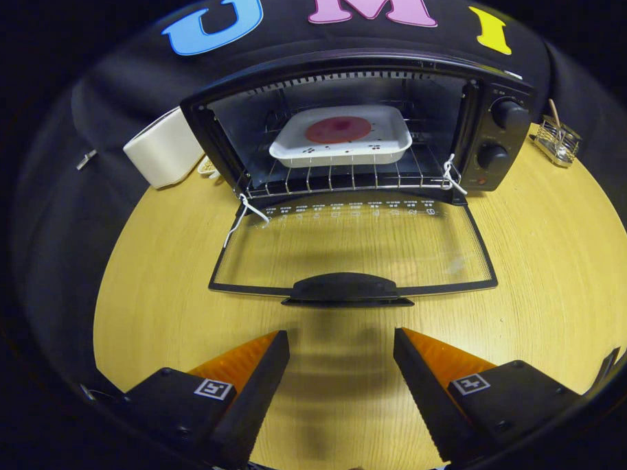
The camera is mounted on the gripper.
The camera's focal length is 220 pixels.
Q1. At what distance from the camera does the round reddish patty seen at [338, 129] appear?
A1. approximately 24.5 cm

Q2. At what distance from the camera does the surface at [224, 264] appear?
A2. approximately 25.8 cm

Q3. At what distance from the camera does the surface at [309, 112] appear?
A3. approximately 28.8 cm

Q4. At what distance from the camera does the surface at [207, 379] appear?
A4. approximately 7.0 cm

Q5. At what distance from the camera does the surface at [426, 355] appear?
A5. approximately 9.3 cm

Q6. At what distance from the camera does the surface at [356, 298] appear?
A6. approximately 16.8 cm

